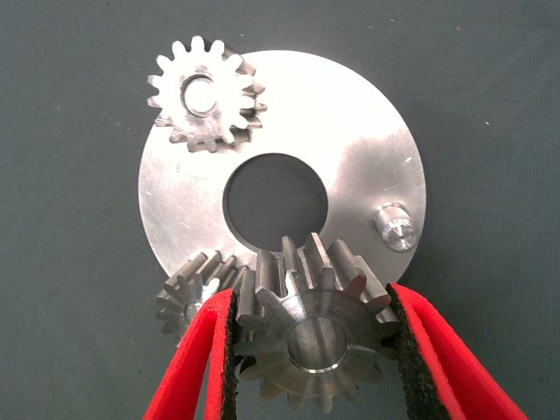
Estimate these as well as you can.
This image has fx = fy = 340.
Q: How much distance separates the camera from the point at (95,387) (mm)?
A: 211 mm
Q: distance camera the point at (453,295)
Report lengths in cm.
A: 17.0 cm
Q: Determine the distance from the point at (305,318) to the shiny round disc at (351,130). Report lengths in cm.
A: 9.6 cm
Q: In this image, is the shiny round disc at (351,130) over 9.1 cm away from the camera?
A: yes
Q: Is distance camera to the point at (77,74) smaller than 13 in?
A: yes
